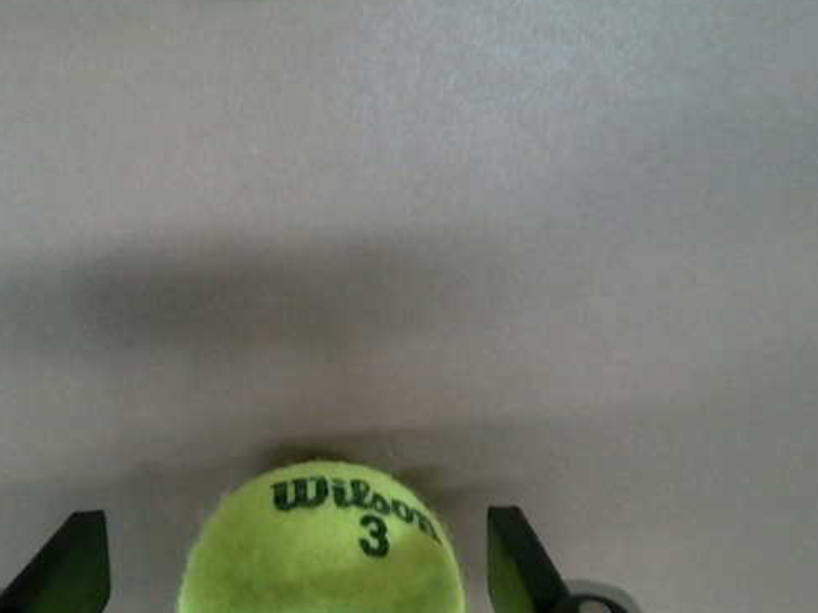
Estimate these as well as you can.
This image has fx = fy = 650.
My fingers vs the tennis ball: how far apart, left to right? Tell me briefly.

7 millimeters right.

